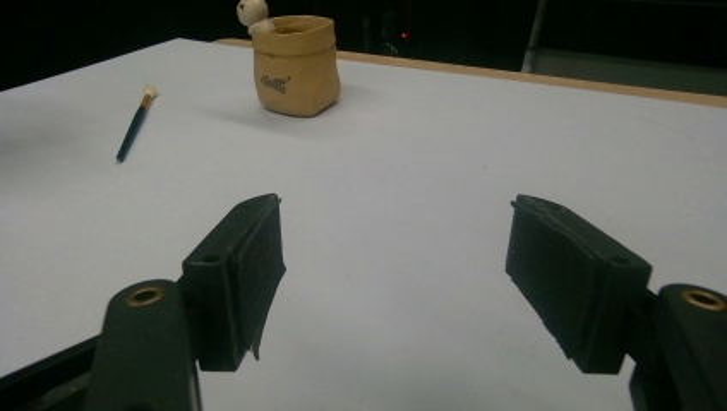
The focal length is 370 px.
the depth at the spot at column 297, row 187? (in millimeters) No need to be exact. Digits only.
267
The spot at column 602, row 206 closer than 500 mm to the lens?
Yep.
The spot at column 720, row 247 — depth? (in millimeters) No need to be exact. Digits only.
199
